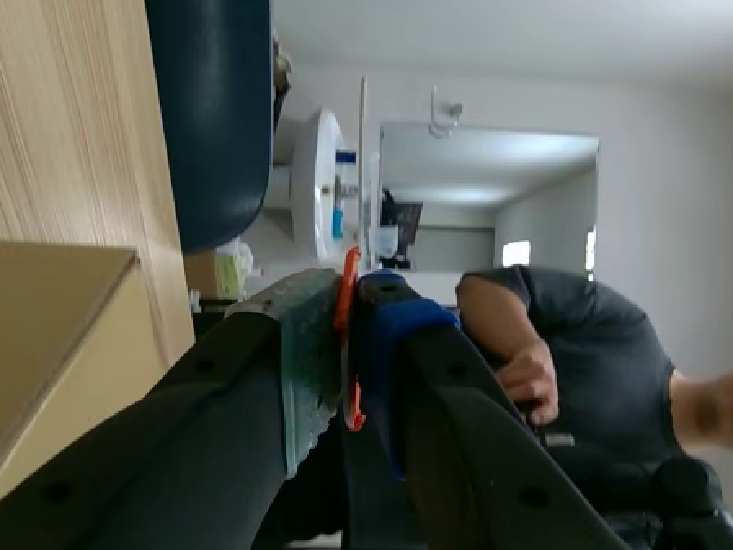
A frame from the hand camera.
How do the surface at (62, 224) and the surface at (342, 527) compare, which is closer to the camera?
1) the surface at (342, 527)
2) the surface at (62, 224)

2) the surface at (62, 224)

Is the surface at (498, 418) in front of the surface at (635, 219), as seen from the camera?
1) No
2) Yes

2) Yes

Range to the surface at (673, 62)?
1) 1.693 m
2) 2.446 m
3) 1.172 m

2) 2.446 m

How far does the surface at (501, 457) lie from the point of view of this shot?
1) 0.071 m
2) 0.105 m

1) 0.071 m

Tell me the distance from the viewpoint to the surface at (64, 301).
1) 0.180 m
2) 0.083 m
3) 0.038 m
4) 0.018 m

1) 0.180 m

